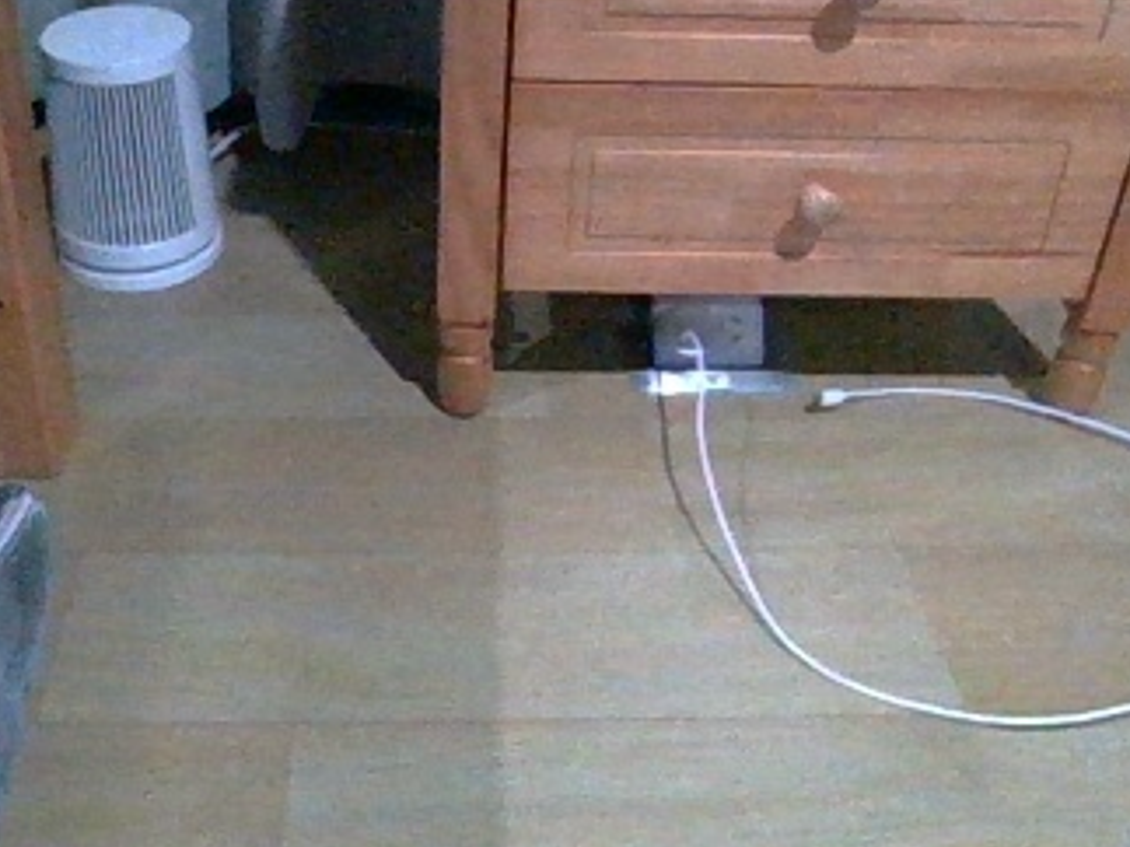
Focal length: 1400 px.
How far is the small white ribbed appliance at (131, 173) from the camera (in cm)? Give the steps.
Physical size ≈ 20.6 cm
Edge pixels: (111, 9), (146, 287)
Size in pixels = √((146 − 111)² + (287 − 9)²) = 280 px
Distance from the camera = focal length × physical size / size in pixels = 1400 × 20.6 / 280 = 103.0 cm
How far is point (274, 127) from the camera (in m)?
1.13
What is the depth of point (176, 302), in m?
1.08
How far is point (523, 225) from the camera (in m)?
0.86
